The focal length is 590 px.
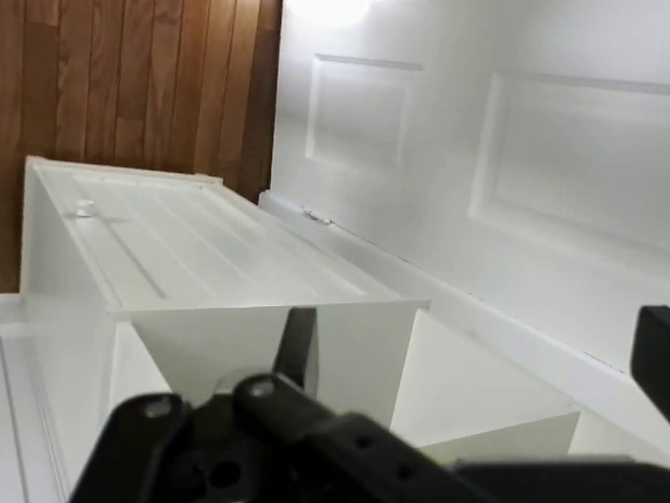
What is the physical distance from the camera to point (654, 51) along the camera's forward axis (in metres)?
0.66

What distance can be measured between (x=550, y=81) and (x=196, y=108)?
0.89 m

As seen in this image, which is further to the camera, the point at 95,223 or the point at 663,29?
the point at 95,223

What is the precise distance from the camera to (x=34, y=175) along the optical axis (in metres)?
1.17

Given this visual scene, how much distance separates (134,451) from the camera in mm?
98

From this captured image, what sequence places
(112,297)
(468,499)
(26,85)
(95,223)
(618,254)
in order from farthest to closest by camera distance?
1. (26,85)
2. (95,223)
3. (618,254)
4. (112,297)
5. (468,499)

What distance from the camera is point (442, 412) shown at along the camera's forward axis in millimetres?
710

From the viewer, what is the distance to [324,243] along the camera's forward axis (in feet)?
4.22

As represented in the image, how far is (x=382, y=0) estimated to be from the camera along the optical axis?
1115 millimetres

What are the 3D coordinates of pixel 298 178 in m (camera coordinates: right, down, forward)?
(-0.087, -0.175, 1.421)

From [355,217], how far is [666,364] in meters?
1.07

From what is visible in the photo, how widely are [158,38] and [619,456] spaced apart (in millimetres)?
1226

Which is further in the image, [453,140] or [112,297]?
[453,140]

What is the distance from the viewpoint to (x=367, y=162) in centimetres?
116.1

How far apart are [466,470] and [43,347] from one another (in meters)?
1.03

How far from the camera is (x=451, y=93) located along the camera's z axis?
94.8 cm

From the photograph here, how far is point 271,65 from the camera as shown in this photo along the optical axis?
147.2 cm

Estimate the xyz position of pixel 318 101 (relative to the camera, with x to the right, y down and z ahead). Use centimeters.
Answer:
(-3.7, -33.7, 133.3)

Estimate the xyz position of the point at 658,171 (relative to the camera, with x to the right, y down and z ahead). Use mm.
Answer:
(366, -90, 650)

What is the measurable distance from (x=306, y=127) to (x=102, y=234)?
63.9 centimetres

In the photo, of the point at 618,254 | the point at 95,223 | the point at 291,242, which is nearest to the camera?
the point at 618,254

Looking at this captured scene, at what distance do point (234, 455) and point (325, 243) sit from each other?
1.17m

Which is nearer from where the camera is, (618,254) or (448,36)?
(618,254)
